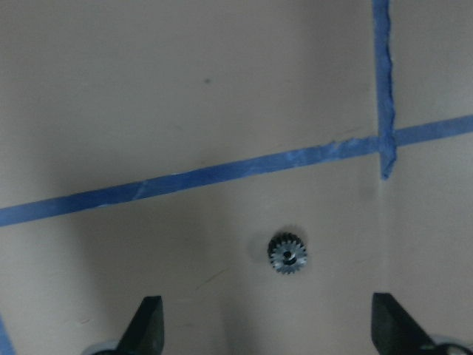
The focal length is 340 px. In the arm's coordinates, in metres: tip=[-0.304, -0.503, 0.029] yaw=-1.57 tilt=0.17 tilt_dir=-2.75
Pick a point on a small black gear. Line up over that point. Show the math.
Small black gear: at (286, 248)
Spot straight below the gripper: (256, 262)
Gap right in the image ≈ 0.018 m
Gap up in the image ≈ 0.009 m
Image right, in the arm's axes = (cos(yaw), sin(yaw)) = (cos(-1.57), sin(-1.57)) = (0.001, -1.000)
Image up, in the arm's axes = (-sin(yaw), cos(yaw)) = (1.000, 0.001)
Move = gap right × image right + gap up × image up = 0.018 × (0.001, -1.000) + 0.009 × (1.000, 0.001) = (0.009, -0.018) m
Goal = tip + move = (-0.304, -0.503) + (0.009, -0.018) = (-0.295, -0.521) m
Distance to move = √(0.009² + (-0.018)²) = 0.02012 m
Lined up before moving (within 0.02 m)? 0.02012 ≥ 0.02, so no
